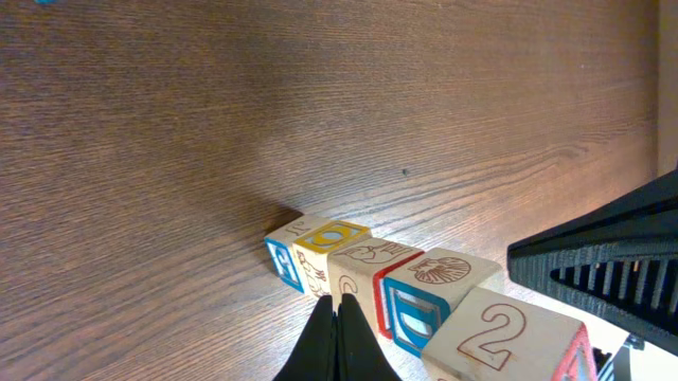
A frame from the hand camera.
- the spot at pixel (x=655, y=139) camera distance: 68 centimeters.
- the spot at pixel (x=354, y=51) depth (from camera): 23 centimeters.
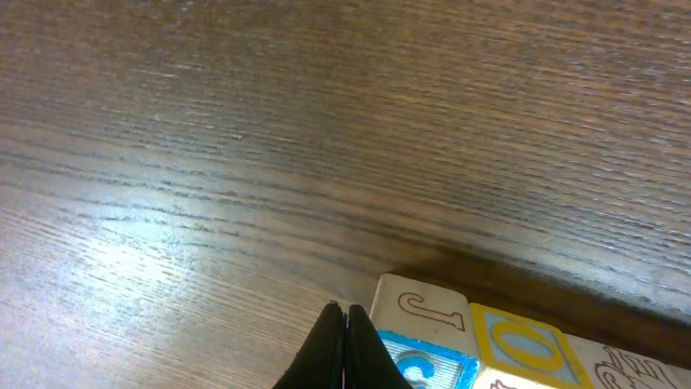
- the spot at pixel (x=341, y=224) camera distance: 12 centimeters.
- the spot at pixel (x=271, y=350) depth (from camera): 14 centimeters.
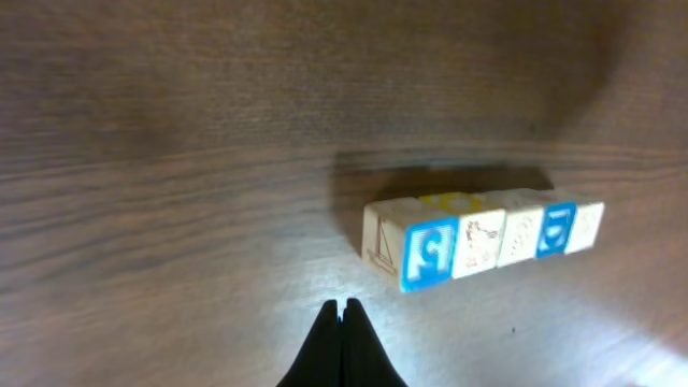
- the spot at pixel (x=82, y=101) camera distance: 10 centimeters.
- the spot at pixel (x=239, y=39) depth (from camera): 12 centimeters.
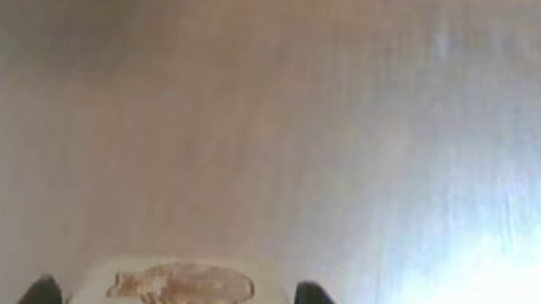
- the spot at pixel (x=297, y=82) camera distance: 15 centimeters.
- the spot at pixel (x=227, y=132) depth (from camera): 15 centimeters.
